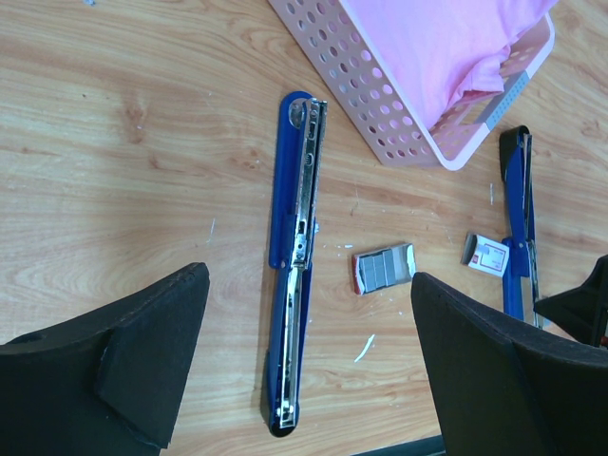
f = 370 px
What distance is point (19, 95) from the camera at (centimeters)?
23.2
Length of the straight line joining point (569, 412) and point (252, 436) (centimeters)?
31.6
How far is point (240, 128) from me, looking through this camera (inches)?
11.9
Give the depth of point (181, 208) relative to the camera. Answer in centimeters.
28.3
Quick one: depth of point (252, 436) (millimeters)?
321
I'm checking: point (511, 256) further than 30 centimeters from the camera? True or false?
True
